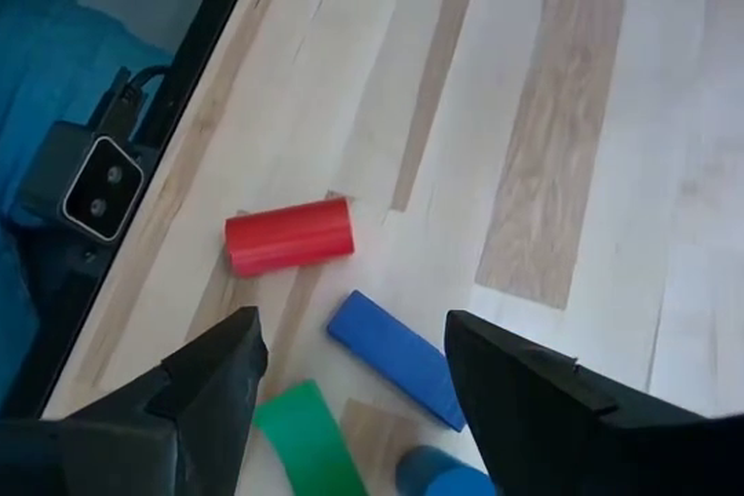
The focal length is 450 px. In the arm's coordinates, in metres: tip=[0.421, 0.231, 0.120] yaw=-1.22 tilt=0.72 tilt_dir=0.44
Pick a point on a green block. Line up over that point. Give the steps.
Green block: at (310, 433)
Spot straight below the gripper: (356, 371)
Offset right in the image ≈ -0.021 m
Offset up in the image ≈ -0.028 m
Image right, in the arm's axes = (cos(yaw), sin(yaw)) = (cos(-1.22), sin(-1.22)) = (0.344, -0.939)
Image up, in the arm's axes = (-sin(yaw), cos(yaw)) = (0.939, 0.344)
Move = offset right * image right + offset up * image up = -0.021 * (0.344, -0.939) + (-0.028) * (0.939, 0.344) = (-0.034, 0.010) m
Target = tip + move = (0.421, 0.231) + (-0.034, 0.010) = (0.387, 0.241) m
Distance to move = sqrt((-0.034)^2 + 0.010^2) = 0.035 m
Lined up to begin with (within 0.02 m)? 0.035 >= 0.02, so no
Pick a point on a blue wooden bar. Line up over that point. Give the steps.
Blue wooden bar: at (397, 357)
Spot straight below the gripper: (356, 371)
Offset right in the image ≈ 0.019 m
Offset up in the image ≈ 0.005 m
Image right, in the arm's axes = (cos(yaw), sin(yaw)) = (cos(-1.22), sin(-1.22)) = (0.344, -0.939)
Image up, in the arm's axes = (-sin(yaw), cos(yaw)) = (0.939, 0.344)
Move = offset right * image right + offset up * image up = 0.019 * (0.344, -0.939) + 0.005 * (0.939, 0.344) = (0.011, -0.016) m
Target = tip + move = (0.421, 0.231) + (0.011, -0.016) = (0.432, 0.215) m
Distance to move = sqrt(0.011^2 + (-0.016)^2) = 0.019 m
Lined up to begin with (within 0.02 m)? 0.019 < 0.02, so yes
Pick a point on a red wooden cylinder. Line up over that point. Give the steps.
Red wooden cylinder: at (290, 236)
Spot straight below the gripper: (356, 371)
Offset right in the image ≈ -0.029 m
Offset up in the image ≈ 0.060 m
Image right, in the arm's axes = (cos(yaw), sin(yaw)) = (cos(-1.22), sin(-1.22)) = (0.344, -0.939)
Image up, in the arm's axes = (-sin(yaw), cos(yaw)) = (0.939, 0.344)
Move = offset right * image right + offset up * image up = -0.029 * (0.344, -0.939) + 0.060 * (0.939, 0.344) = (0.046, 0.048) m
Target = tip + move = (0.421, 0.231) + (0.046, 0.048) = (0.467, 0.279) m
Distance to move = sqrt(0.046^2 + 0.048^2) = 0.066 m
Lined up to begin with (within 0.02 m)? 0.066 >= 0.02, so no
